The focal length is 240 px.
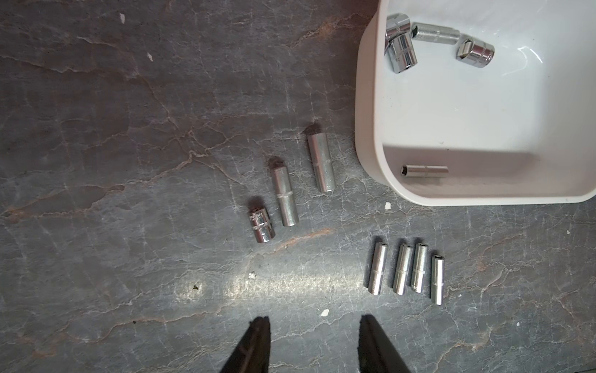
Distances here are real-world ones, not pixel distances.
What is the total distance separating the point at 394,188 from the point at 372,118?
4.7 cm

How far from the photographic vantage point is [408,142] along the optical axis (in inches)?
9.11

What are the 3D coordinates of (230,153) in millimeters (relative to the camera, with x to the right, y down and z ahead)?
(-56, -25, 207)

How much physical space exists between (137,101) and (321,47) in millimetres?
153

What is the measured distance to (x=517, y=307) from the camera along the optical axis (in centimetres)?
28.0

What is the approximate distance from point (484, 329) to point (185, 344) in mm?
326

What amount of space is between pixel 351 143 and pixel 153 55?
0.172 m

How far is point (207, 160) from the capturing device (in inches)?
8.06

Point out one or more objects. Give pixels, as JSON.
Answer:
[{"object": "white storage box", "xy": [367, 124]}]

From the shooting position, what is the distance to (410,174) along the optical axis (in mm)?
225

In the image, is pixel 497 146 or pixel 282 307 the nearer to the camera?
pixel 282 307

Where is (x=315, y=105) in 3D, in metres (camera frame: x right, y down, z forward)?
(0.016, -0.067, 0.216)

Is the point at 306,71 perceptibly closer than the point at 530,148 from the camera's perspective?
Yes

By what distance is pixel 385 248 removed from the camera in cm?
23.1

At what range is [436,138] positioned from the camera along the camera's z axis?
0.776 feet

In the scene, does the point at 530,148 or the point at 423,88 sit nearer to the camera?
the point at 423,88

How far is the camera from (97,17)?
185 mm

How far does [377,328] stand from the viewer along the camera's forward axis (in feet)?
0.271
